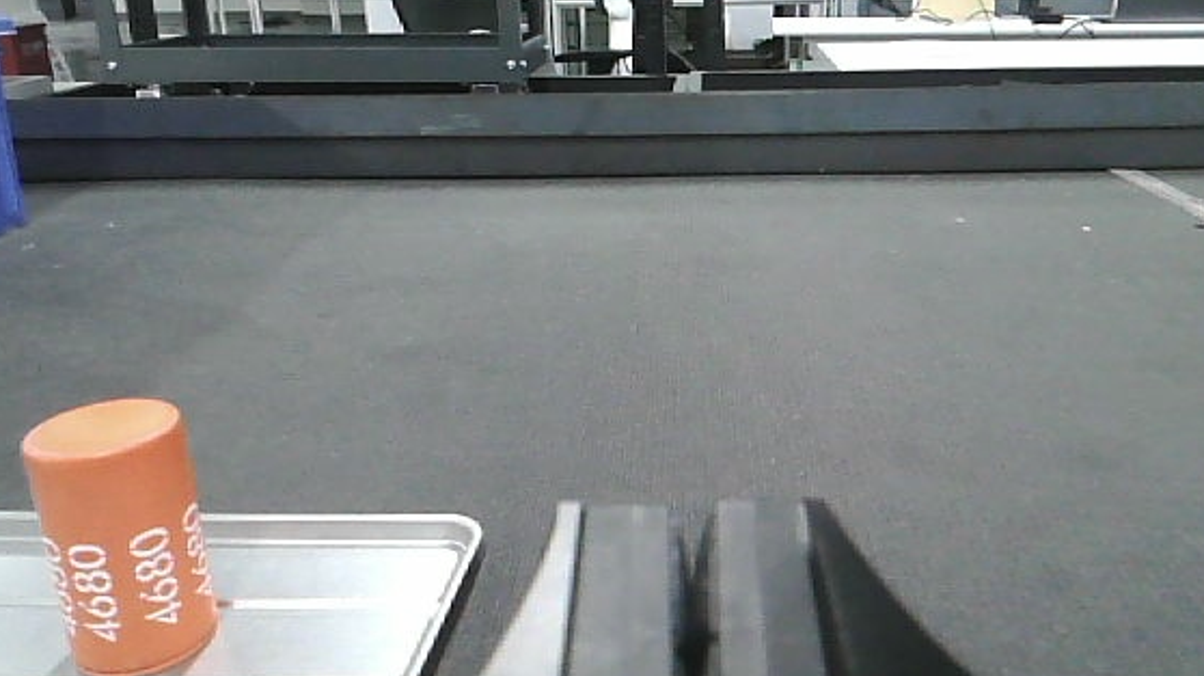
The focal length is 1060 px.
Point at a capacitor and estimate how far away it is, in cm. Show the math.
Pixel: (119, 534)
Opposite edges: (95, 405), (162, 673)
Size in pixels = √((162 − 95)² + (673 − 405)²) = 276 px
Actual size ≈ 9.2 cm
Distance = focal length × actual size / size in pixels = 1060 × 9.2 / 276 = 35.3 cm
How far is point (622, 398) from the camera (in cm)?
55.2
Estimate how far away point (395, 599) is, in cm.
38.9
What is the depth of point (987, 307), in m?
0.667
